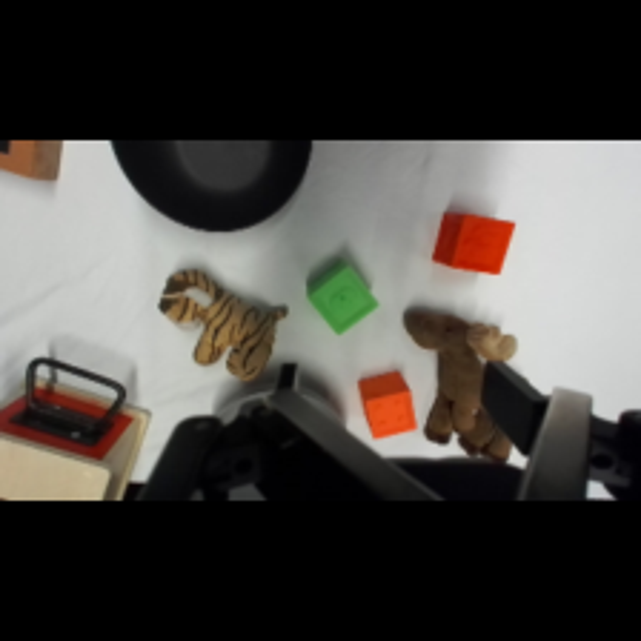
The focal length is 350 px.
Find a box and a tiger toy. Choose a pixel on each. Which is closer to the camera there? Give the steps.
Box: pixel (72, 402), depth: about 41.3 cm
Tiger toy: pixel (221, 321), depth: about 35.4 cm
Compare the depths: 35.4 < 41.3
Closer: tiger toy
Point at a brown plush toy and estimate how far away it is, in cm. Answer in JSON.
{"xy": [459, 376], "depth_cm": 40.6}
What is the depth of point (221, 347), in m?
0.356
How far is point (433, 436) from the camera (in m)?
0.457
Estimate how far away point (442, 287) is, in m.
0.415
